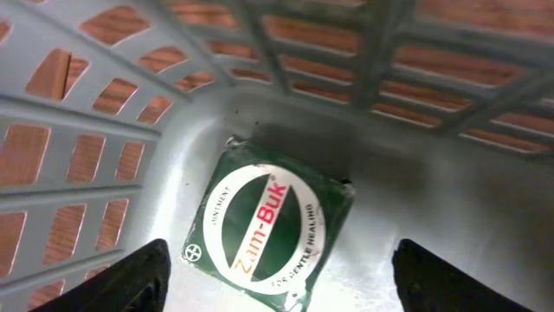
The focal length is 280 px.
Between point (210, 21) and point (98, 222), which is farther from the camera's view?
point (98, 222)

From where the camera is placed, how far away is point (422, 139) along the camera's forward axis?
12.5cm

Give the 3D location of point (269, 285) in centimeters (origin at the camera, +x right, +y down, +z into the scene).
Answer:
(-0.4, 5.5, 11.9)

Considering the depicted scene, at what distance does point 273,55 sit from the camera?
97mm

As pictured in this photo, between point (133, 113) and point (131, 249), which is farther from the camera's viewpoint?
point (131, 249)

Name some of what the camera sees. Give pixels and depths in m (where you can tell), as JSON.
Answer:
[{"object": "green Zam-Buk ointment box", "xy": [270, 223]}, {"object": "grey basket", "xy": [95, 121], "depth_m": 0.115}]

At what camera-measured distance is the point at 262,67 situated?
0.111 meters

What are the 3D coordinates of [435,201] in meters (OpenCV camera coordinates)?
(0.071, 0.020, 0.127)

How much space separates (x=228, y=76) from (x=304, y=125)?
1.70 inches

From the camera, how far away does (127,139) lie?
13.3 cm

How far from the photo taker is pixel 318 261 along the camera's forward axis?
0.380 feet

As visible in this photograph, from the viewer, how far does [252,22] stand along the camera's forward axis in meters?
0.079

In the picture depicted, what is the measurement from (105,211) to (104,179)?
0.016 metres

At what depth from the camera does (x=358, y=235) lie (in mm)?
136

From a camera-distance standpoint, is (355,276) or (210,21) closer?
(210,21)

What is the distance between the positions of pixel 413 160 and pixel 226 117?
0.311 feet

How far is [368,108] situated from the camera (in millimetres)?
118
